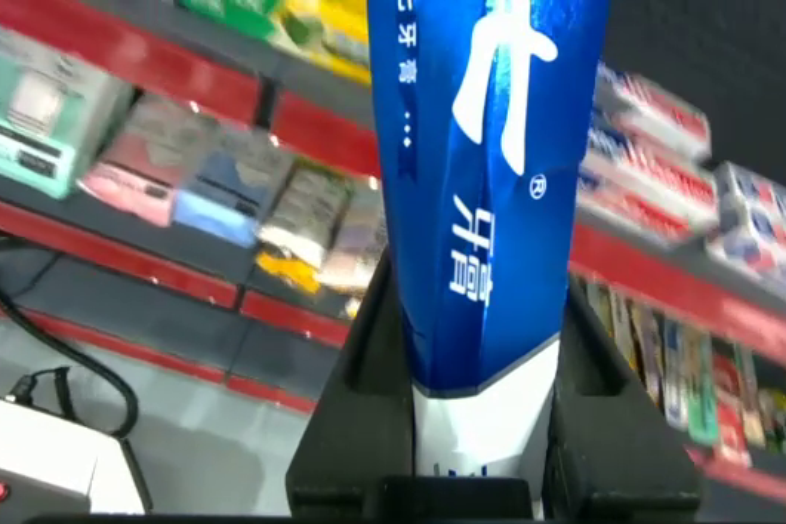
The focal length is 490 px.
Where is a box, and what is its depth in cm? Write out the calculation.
Location: (228, 193)
Edges: (200, 167), (272, 203)
Span in the image = √((272 − 200)² + (203 − 167)²) = 80 px
True span ≈ 11.0 cm
Depth = focal length × true span / span in the image = 490 × 11.0 / 80 = 67.4 cm
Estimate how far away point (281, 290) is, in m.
0.73
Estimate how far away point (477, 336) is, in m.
0.07
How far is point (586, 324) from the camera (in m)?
0.09
